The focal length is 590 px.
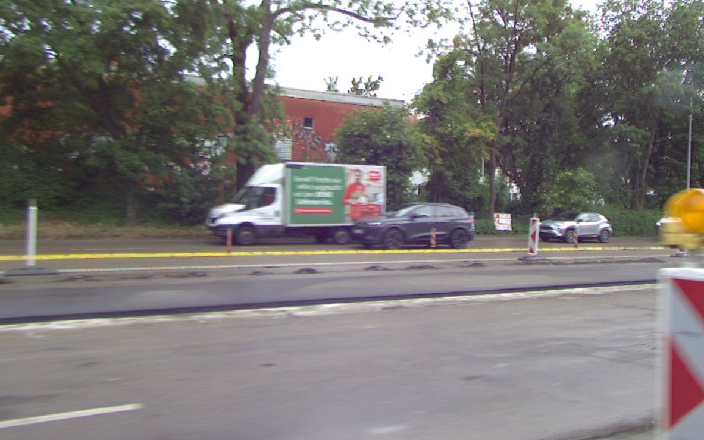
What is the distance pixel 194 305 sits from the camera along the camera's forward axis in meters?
8.64

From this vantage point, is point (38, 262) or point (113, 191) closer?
point (38, 262)

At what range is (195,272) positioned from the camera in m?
11.5

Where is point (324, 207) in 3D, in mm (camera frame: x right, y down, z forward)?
(-990, -449, 21956)

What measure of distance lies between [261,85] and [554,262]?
574 inches

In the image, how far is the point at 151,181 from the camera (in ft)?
82.2

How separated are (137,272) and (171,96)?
44.1ft

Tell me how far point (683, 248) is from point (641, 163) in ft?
58.7

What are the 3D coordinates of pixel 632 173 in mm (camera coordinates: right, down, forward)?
(18157, -2882, 37153)

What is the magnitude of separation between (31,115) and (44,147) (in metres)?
1.25

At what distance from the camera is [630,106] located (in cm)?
3573

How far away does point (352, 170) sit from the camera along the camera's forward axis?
73.6 ft

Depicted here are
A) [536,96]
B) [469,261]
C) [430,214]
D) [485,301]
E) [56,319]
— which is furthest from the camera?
[536,96]

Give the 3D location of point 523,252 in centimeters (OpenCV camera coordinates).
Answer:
(529, 95, 1776)

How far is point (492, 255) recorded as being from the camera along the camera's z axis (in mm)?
17053

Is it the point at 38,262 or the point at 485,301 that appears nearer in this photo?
the point at 485,301

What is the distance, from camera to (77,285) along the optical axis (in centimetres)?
959

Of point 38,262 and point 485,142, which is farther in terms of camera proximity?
point 485,142

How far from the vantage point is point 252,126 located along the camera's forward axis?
77.7 feet

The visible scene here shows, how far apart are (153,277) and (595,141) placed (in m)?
33.7

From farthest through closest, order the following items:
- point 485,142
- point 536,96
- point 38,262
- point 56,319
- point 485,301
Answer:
1. point 485,142
2. point 536,96
3. point 38,262
4. point 485,301
5. point 56,319

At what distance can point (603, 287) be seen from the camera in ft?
39.7

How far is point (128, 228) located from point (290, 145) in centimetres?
1316
